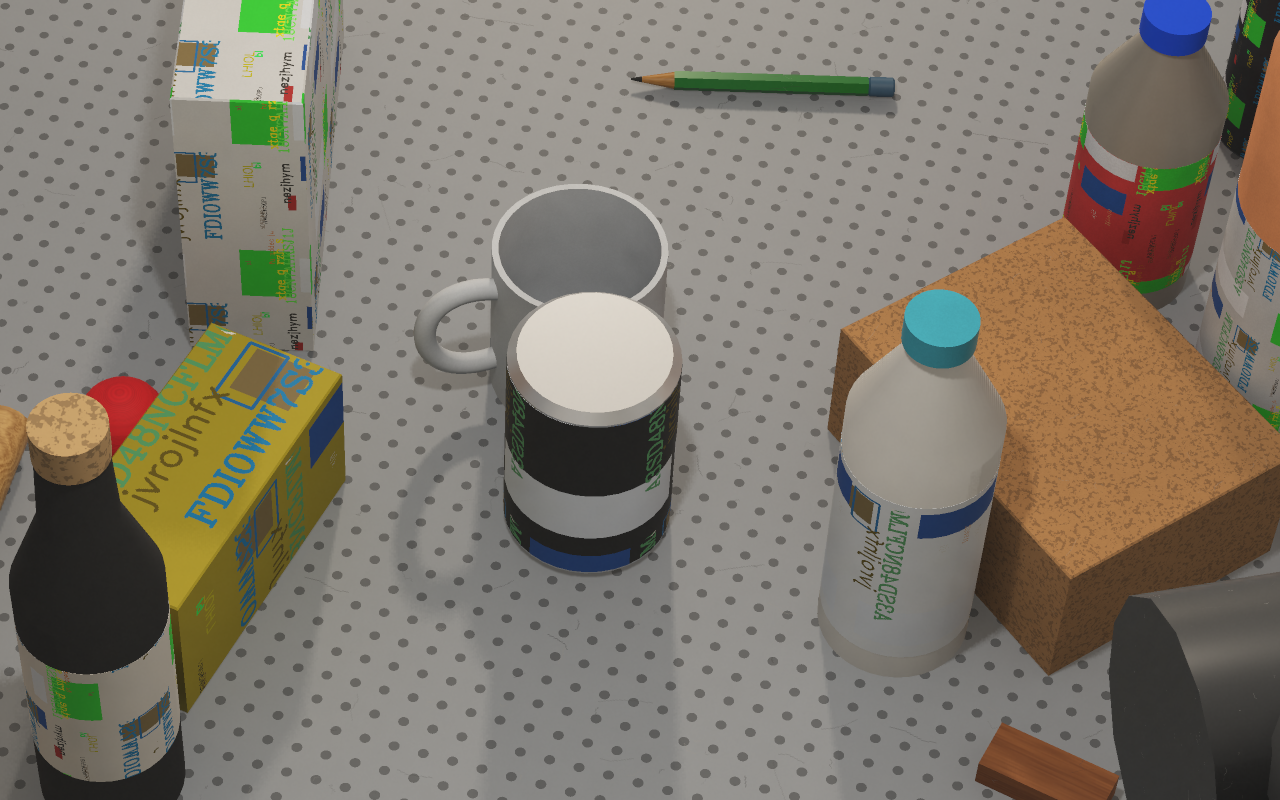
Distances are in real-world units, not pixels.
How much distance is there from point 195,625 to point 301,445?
9.3 centimetres

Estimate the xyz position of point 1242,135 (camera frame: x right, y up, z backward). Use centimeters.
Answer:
(29.2, 12.8, -170.1)

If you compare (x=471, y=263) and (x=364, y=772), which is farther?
(x=471, y=263)

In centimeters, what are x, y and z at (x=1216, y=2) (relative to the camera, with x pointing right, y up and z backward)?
(29.3, 20.2, -178.6)

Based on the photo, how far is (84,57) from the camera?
5.662ft

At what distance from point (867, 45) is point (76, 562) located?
59.4 centimetres

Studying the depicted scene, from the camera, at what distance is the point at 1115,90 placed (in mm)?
1562

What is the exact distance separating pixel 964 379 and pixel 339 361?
34.4 centimetres

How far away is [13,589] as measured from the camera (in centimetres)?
134.5

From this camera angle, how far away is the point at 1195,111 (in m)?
1.556

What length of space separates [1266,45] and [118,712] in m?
0.639

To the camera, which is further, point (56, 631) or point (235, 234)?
point (235, 234)

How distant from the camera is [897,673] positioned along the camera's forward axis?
4.948ft

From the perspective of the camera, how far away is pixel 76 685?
136.0 centimetres

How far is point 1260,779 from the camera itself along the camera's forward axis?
3.020ft

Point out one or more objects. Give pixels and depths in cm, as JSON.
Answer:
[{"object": "pencil", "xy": [773, 83], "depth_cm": 172.4}]

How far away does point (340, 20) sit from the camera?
1710 millimetres

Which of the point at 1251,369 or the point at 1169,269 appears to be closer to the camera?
the point at 1251,369
